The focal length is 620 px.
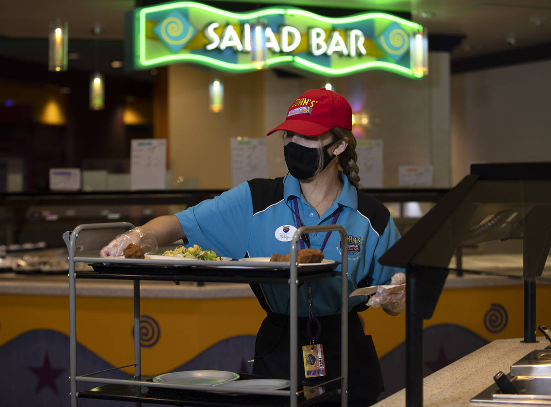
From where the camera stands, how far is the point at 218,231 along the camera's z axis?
1837mm

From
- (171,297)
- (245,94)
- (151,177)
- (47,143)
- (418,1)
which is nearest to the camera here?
(171,297)

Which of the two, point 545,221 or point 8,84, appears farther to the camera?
point 8,84

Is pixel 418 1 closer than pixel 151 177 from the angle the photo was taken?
No

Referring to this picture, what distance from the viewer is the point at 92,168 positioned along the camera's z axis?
275 inches

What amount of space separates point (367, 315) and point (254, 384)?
241 centimetres

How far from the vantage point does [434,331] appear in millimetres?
3814

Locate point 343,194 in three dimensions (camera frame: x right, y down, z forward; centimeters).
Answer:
(19, -3, 178)

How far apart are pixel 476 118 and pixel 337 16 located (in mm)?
3777

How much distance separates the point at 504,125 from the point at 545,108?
0.57 metres

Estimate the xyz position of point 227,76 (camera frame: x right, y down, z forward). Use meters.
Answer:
(-0.54, -1.42, 6.93)

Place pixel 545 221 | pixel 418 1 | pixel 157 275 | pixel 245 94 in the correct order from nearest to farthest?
1. pixel 157 275
2. pixel 545 221
3. pixel 418 1
4. pixel 245 94

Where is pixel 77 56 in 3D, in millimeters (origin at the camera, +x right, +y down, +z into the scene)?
(-2338, -1739, 7309)

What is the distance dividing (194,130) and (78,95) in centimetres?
225

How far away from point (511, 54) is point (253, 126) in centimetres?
372

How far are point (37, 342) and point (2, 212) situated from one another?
3.23 ft

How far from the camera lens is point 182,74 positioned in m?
6.94

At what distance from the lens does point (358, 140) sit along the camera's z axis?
5.66 meters

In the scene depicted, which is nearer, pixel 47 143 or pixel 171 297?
pixel 171 297

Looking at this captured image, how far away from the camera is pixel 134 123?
8.59 metres

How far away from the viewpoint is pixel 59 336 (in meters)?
3.61

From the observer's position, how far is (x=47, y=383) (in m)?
3.60

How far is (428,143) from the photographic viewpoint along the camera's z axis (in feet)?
21.6
